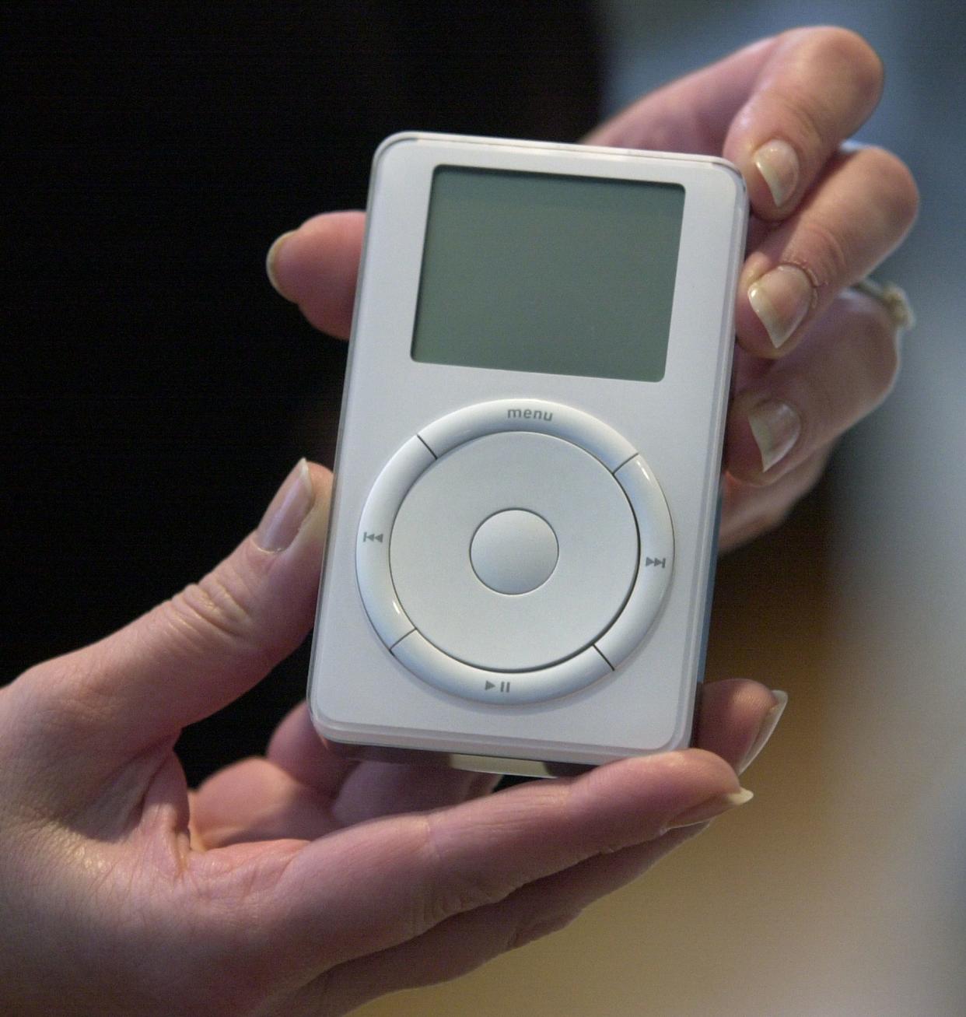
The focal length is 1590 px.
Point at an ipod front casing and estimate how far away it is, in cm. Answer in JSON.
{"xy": [496, 474], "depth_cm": 24.8}
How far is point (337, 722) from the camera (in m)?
0.242
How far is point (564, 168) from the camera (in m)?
0.259
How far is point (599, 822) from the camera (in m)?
0.221
